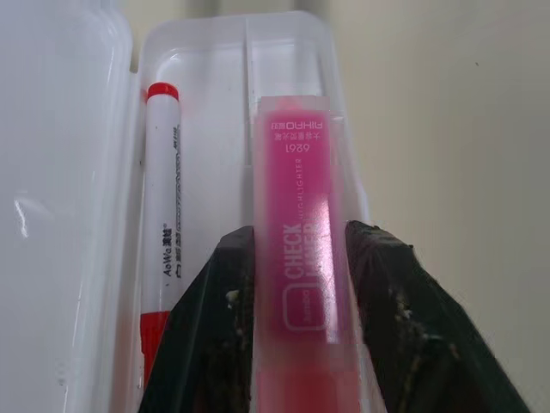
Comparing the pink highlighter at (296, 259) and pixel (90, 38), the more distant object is pixel (90, 38).
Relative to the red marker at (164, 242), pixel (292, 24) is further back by 4.6 cm.
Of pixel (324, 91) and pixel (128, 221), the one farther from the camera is pixel (324, 91).
